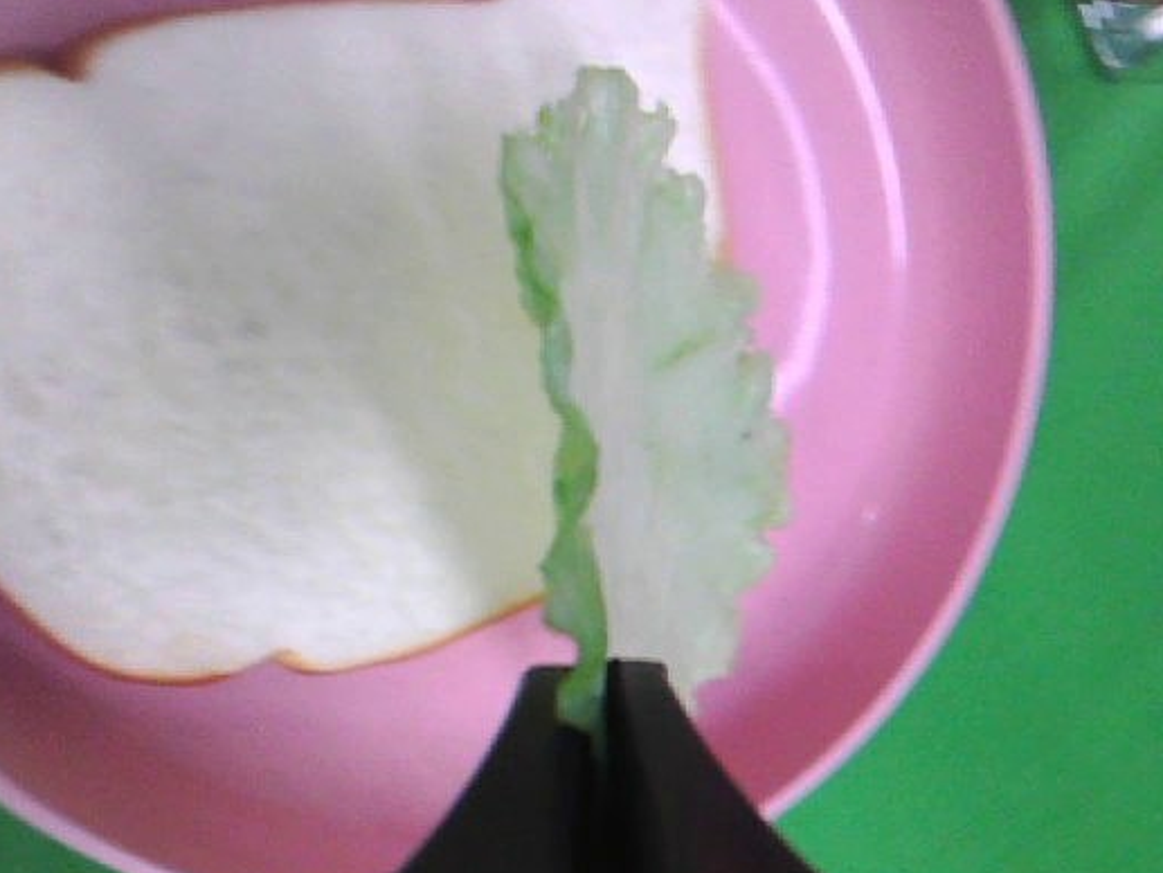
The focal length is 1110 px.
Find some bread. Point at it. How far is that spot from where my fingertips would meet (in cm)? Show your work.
Where the fingertips would meet: pixel (584, 744), depth ≈ 12.1 cm
Bread: pixel (232, 365), depth ≈ 16.4 cm
Forward = object depth − fingertip depth = 16.4 − 12.1 = 4.3 cm
Right of the fingertips ≈ -5.2 cm
Down from the fingertips ≈ -4.5 cm
Distance = √(forward² + right² + down²) = √(4.3² + (-5.2)² + (-4.5)²) = 8.1 cm
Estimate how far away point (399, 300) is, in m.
0.169
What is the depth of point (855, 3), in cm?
20.3
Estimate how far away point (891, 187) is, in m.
0.218
